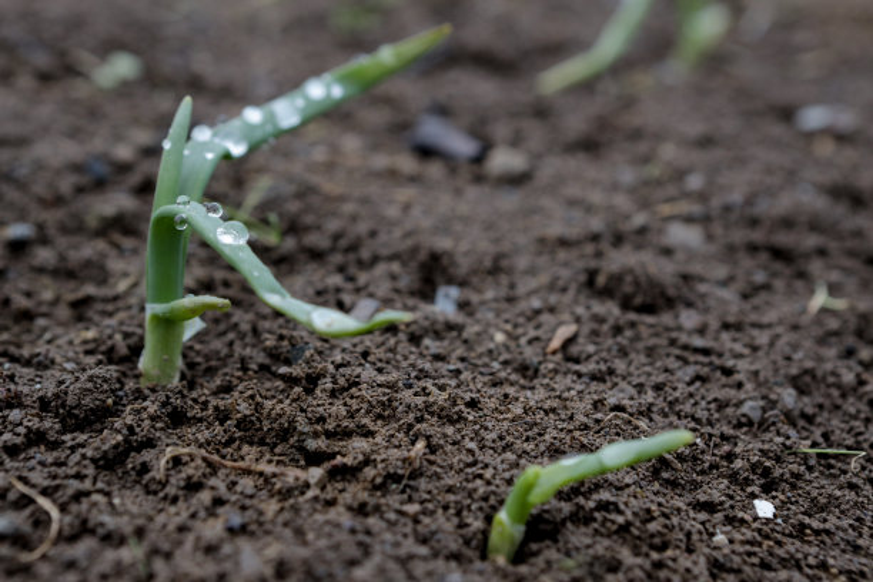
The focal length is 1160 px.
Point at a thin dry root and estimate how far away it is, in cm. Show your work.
Location: (228, 464)
Edge pixels: (163, 457), (305, 474)
Apparent size = √((305 − 163)² + (474 − 457)²) = 143 px
True size ≈ 3.4 cm
Distance from the camera = focal length × true size ÷ apparent size = 1160 × 3.4 ÷ 143 = 27.6 cm
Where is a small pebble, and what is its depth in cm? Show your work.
Location: (444, 140)
Edge pixels: (414, 129), (484, 154)
Apparent size = √((484 − 414)² + (154 − 129)²) = 74 px
True size ≈ 2.8 cm
Distance from the camera = focal length × true size ÷ apparent size = 1160 × 2.8 ÷ 74 = 43.9 cm
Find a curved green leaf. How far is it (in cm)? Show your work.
Location: (297, 107)
Edge pixels: (183, 170), (448, 24)
Apparent size = √((448 − 183)² + (170 − 24)²) = 303 px
True size ≈ 8.0 cm
Distance from the camera = focal length × true size ÷ apparent size = 1160 × 8.0 ÷ 303 = 30.6 cm
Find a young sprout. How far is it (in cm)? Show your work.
Location: (234, 234)
Edge pixels: (140, 368), (442, 26)
Apparent size = √((442 − 140)² + (368 − 26)²) = 456 px
True size ≈ 11.2 cm
Distance from the camera = focal length × true size ÷ apparent size = 1160 × 11.2 ÷ 456 = 28.5 cm
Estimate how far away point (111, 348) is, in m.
0.314
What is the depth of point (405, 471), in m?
0.274
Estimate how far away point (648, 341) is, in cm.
33.1
